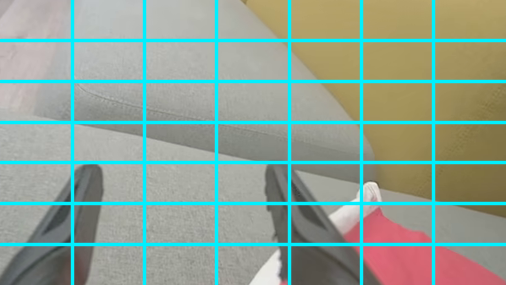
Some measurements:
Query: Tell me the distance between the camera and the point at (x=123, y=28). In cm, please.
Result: 71.9 centimeters
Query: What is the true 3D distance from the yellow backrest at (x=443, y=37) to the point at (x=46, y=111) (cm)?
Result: 65.6 centimeters
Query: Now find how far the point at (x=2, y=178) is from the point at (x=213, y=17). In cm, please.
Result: 78.3 centimeters
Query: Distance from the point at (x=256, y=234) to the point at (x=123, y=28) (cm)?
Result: 52.4 centimeters
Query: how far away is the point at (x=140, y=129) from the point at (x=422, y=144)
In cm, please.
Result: 47.8 centimeters
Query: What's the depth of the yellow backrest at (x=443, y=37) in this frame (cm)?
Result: 75.6 centimeters
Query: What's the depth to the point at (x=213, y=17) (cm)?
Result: 99.1 centimeters
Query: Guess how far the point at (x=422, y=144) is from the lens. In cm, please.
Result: 75.4 centimeters
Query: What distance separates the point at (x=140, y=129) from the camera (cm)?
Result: 56.1 centimeters
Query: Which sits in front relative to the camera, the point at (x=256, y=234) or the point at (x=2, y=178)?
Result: the point at (x=2, y=178)
